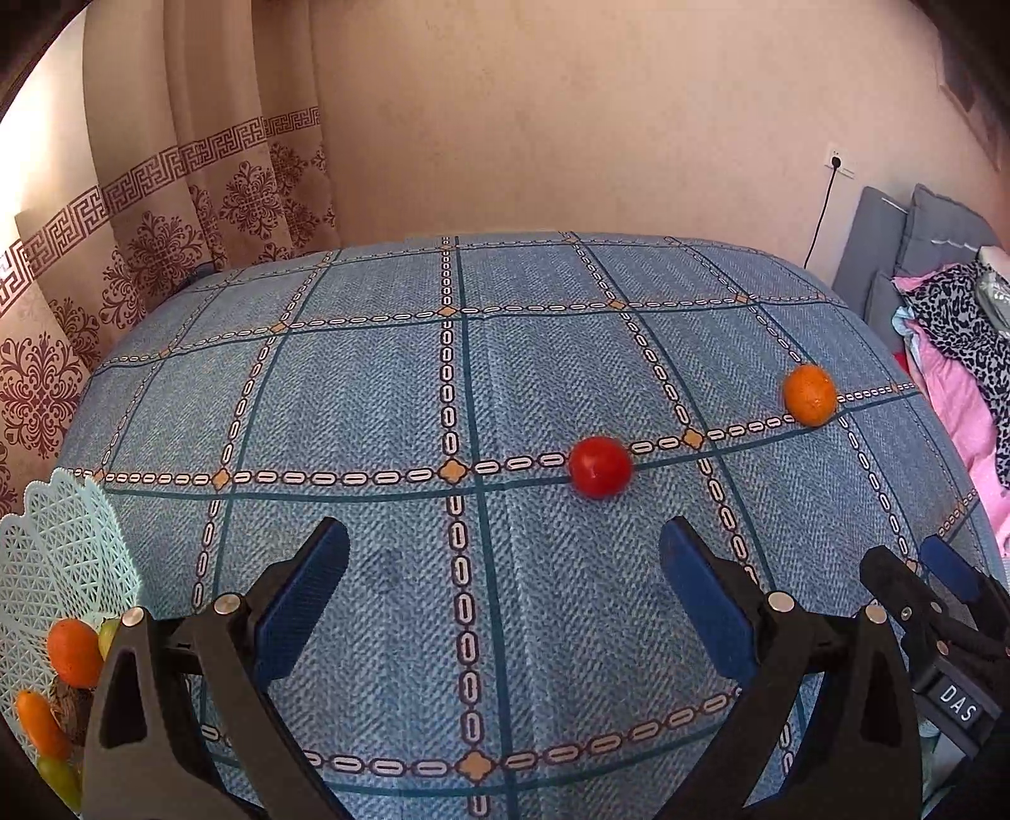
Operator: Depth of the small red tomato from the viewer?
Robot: 6.3 inches.
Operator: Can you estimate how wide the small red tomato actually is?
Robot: 1.0 inches.
